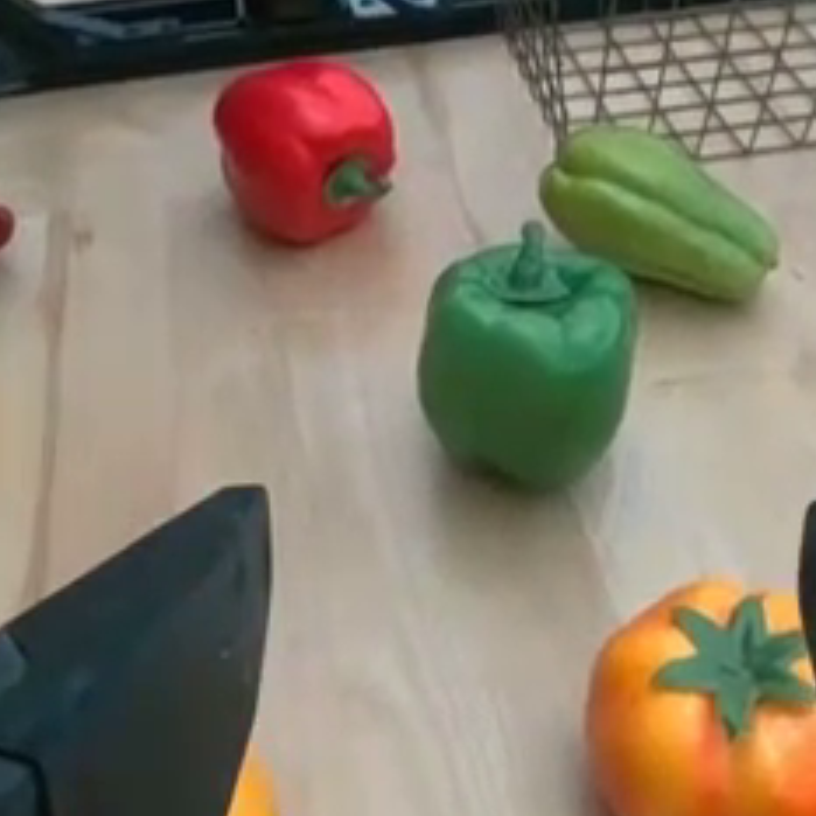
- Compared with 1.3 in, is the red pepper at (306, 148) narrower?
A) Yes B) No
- B
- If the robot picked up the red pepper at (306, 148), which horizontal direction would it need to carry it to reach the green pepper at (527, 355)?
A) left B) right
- B
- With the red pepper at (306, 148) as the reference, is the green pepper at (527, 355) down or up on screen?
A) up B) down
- B
